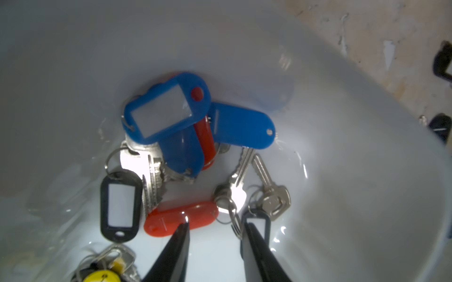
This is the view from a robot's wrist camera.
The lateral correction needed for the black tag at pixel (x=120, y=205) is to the left.
